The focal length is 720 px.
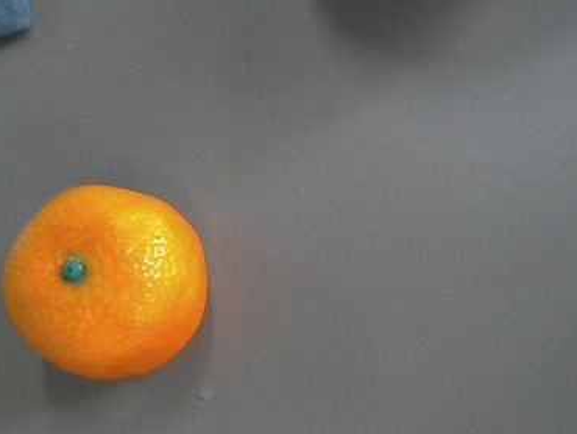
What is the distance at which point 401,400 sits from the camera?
26.6 cm

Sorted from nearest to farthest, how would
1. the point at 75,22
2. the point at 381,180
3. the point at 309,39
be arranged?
the point at 381,180
the point at 309,39
the point at 75,22

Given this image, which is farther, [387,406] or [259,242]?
[259,242]

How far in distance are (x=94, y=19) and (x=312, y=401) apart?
0.658ft

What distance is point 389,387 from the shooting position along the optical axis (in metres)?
0.268

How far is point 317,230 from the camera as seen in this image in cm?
29.0

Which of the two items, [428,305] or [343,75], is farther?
[343,75]

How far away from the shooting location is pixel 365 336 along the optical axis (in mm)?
275

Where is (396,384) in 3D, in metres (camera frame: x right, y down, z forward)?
(0.041, 0.063, 0.268)

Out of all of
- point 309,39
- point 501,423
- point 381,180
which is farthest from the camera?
point 309,39

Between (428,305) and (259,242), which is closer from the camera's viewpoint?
(428,305)

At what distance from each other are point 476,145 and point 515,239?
4.1cm

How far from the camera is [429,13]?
0.305 metres

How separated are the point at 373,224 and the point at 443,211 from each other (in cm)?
2.8

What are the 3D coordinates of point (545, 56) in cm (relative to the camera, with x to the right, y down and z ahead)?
(10.3, -6.4, 28.8)

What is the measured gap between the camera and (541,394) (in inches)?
10.06

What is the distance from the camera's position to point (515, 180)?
0.912ft

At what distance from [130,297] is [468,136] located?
14.5cm

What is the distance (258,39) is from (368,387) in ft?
0.513

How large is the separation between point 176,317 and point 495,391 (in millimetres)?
119

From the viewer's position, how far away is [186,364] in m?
0.287

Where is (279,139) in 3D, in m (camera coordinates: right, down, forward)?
(-0.003, -0.032, 0.305)

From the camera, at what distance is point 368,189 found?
29.0 cm
